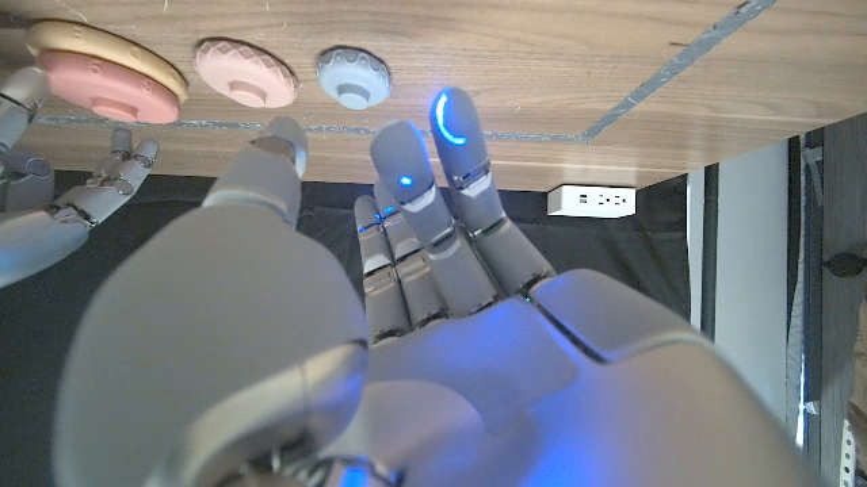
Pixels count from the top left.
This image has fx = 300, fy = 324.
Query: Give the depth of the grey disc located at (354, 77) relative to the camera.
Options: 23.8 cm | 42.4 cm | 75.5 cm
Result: 23.8 cm
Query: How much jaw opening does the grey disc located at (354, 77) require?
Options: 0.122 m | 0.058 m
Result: 0.058 m
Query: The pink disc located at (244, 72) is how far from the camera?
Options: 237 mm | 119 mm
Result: 237 mm
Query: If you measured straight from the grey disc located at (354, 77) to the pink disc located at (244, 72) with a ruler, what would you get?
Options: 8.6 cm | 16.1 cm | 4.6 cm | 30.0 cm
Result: 8.6 cm
